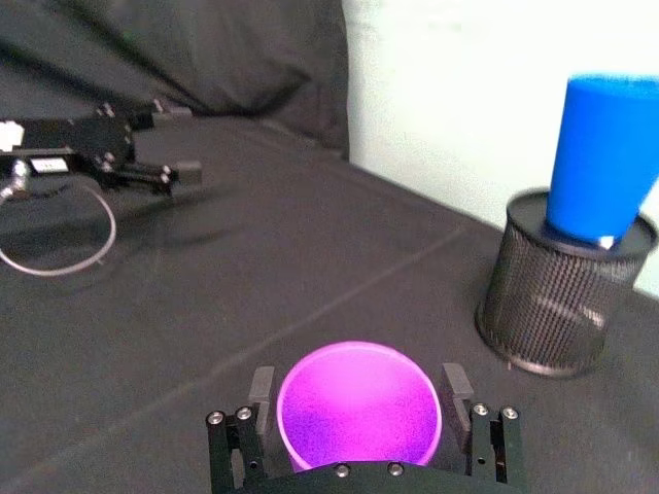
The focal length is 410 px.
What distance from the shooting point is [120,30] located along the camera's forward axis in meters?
0.63

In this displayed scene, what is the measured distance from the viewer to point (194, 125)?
752 mm

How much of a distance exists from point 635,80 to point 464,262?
194 mm

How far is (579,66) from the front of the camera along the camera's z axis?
0.56 meters

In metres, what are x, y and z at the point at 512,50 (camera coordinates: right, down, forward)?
(0.283, -0.304, 0.620)

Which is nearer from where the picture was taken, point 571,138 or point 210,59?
point 571,138

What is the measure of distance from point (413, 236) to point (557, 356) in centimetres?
18.9

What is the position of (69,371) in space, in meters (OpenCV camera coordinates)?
(-0.177, 0.084, 0.274)

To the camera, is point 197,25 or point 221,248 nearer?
point 221,248

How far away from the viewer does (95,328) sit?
30.8 cm

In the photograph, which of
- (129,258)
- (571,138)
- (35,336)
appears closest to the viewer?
(571,138)

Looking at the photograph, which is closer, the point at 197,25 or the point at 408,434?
the point at 408,434

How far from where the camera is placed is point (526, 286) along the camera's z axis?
251 millimetres

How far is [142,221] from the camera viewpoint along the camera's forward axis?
44.6cm

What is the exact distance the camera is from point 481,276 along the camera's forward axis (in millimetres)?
362

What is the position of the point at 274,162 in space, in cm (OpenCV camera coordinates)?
(-7.9, -12.6, 59.5)

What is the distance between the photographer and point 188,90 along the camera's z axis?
729mm

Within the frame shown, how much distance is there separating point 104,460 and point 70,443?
26 mm

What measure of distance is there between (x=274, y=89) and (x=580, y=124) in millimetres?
637

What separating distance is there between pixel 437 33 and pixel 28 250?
0.70 metres

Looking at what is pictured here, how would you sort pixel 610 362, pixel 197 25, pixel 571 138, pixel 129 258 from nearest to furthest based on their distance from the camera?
pixel 571 138 < pixel 610 362 < pixel 129 258 < pixel 197 25

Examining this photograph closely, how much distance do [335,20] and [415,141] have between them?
280 mm

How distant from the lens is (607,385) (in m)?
0.26
